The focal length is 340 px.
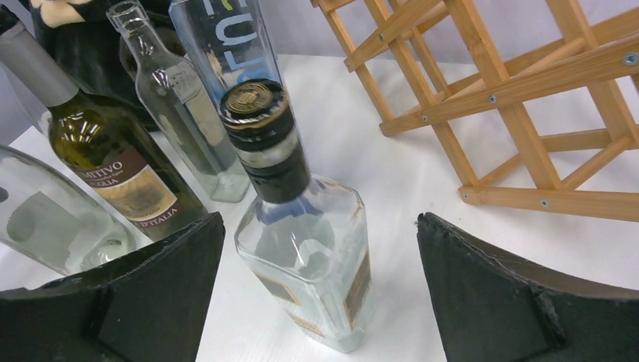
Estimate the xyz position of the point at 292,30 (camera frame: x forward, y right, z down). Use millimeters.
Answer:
(652, -51, -290)

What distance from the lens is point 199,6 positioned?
0.23m

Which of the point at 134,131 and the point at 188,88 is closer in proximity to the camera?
the point at 134,131

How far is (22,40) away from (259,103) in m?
0.22

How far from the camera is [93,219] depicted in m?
0.38

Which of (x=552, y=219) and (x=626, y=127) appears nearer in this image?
(x=626, y=127)

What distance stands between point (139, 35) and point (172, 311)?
0.28 meters

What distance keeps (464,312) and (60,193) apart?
0.39 m

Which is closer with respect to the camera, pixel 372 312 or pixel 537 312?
pixel 537 312

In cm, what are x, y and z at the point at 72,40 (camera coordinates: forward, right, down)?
(46.3, -33.7, -19.2)

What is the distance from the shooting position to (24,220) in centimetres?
32.1

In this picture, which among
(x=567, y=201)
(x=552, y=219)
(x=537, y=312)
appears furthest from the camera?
(x=552, y=219)

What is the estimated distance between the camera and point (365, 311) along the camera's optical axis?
0.31 metres

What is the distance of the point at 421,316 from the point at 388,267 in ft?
0.20

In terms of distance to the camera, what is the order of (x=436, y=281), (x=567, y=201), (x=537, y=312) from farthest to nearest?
1. (x=567, y=201)
2. (x=436, y=281)
3. (x=537, y=312)

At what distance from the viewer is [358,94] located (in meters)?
0.57

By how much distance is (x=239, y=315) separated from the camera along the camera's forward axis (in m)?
0.37

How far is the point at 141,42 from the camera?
303 millimetres

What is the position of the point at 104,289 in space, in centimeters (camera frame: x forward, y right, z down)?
(7.0, -4.5, 2.2)

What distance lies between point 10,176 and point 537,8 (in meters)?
0.67

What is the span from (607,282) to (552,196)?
126mm

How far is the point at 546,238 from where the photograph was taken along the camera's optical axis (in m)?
0.36

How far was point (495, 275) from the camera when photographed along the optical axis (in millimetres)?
82
